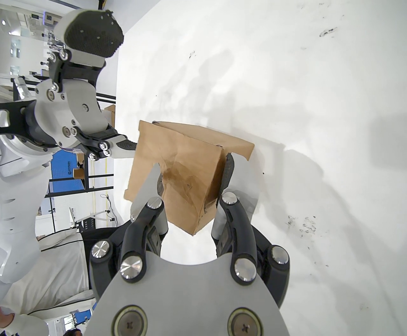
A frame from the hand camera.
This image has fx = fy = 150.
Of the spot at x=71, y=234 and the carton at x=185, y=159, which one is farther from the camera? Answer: the spot at x=71, y=234
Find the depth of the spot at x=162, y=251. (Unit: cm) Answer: 33.4 cm
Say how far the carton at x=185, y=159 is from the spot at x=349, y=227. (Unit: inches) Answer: 5.5 in
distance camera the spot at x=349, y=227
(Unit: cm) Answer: 11.0 cm
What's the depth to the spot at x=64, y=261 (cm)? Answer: 77.8 cm
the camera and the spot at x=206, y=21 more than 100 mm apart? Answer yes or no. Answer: yes
